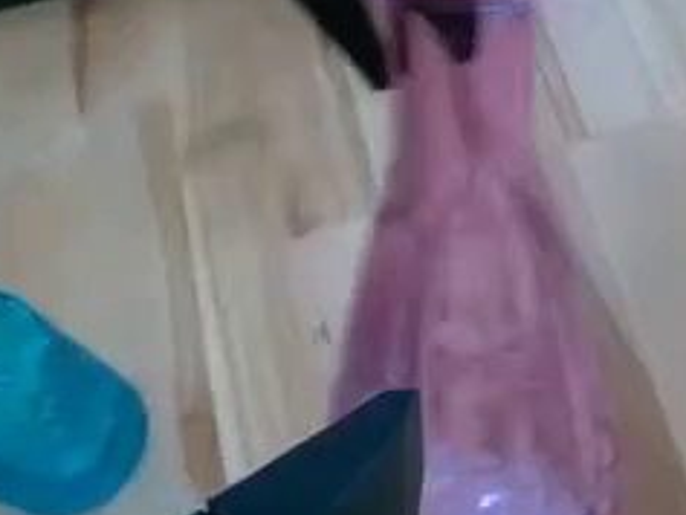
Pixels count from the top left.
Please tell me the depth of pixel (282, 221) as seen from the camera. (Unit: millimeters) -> 442 millimeters.
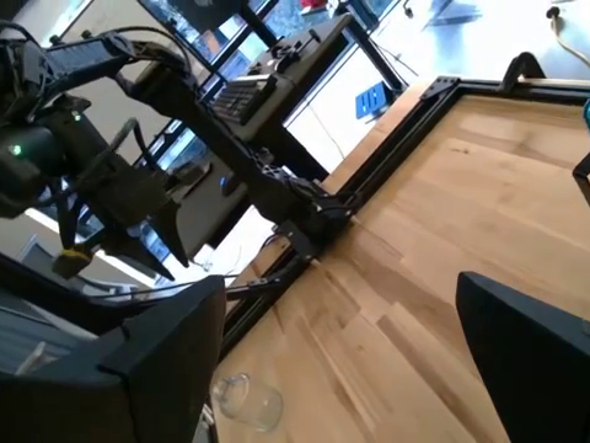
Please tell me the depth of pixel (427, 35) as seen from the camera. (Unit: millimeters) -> 2974 millimeters.
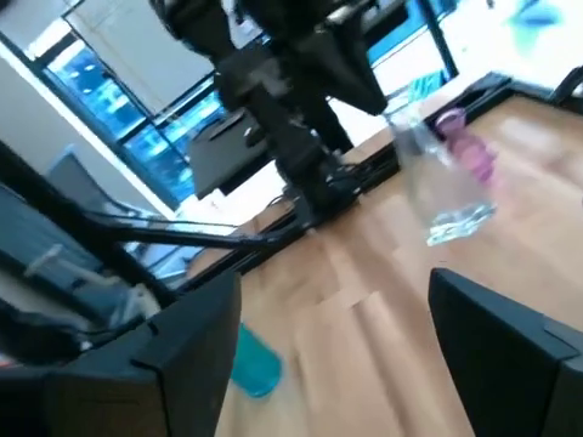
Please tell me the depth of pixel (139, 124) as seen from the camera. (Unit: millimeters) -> 3321 millimeters.
